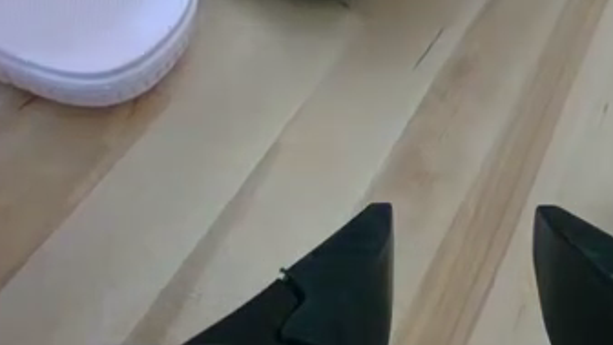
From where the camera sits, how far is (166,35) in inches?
9.60

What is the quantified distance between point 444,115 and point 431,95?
14mm

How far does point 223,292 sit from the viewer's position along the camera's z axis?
0.897 ft

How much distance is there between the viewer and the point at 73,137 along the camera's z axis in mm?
266

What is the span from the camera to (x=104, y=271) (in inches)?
10.20

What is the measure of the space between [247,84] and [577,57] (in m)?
0.204

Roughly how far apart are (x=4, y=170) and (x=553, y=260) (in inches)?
8.92

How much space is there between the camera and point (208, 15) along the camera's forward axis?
299 millimetres

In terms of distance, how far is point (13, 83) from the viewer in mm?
244

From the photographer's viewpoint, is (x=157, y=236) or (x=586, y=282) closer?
(x=586, y=282)

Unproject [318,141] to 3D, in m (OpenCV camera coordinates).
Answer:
(0.007, -0.016, 0.306)

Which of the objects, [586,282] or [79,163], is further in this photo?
[79,163]

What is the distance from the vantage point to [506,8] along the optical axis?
0.344 m

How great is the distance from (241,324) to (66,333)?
20.6cm

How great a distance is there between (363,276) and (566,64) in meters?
0.315

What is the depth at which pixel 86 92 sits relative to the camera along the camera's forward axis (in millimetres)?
237

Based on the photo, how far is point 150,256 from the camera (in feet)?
0.874

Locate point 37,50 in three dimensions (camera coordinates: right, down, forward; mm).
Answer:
(-96, -45, 232)

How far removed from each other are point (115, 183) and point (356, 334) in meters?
0.214

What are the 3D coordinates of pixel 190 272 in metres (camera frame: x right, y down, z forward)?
(-0.048, 0.043, 0.270)
